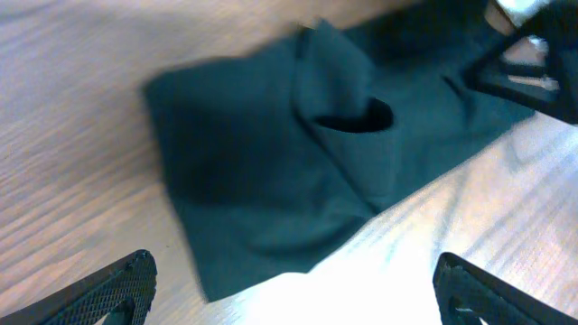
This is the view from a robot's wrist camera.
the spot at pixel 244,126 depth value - 0.277 m
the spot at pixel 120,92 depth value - 0.272 m
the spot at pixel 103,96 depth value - 0.270 m
